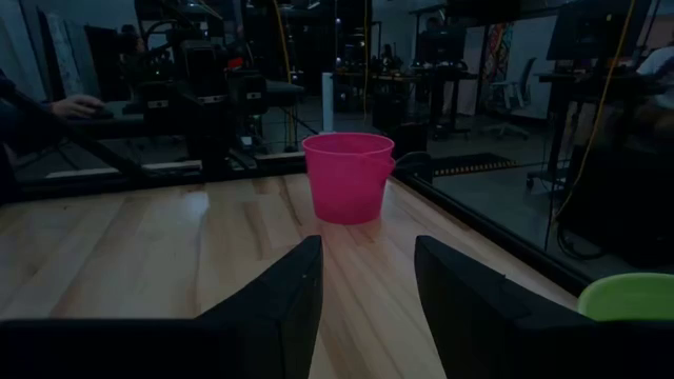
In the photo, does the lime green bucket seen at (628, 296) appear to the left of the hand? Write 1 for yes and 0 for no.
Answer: 0
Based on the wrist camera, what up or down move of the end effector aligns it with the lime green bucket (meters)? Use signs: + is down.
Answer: 0.074
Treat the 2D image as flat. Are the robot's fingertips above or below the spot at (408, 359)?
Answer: above
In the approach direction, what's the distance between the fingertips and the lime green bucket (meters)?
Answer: 0.072
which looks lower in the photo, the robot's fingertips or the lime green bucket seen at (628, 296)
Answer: the lime green bucket seen at (628, 296)
